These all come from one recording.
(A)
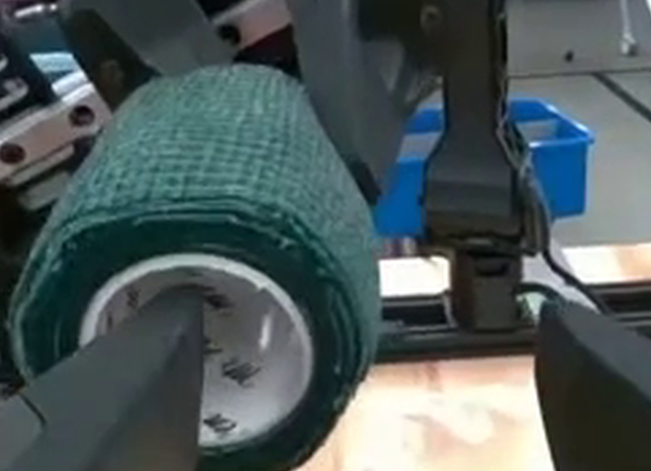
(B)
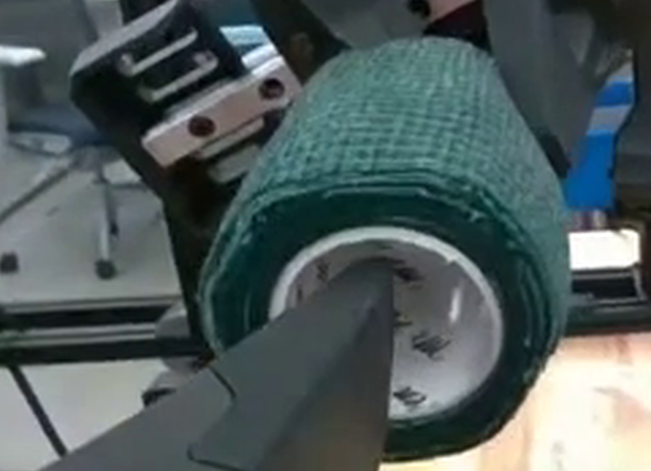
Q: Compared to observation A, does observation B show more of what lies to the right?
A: no
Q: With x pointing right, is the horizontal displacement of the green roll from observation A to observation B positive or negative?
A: positive
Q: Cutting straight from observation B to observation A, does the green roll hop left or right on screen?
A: left
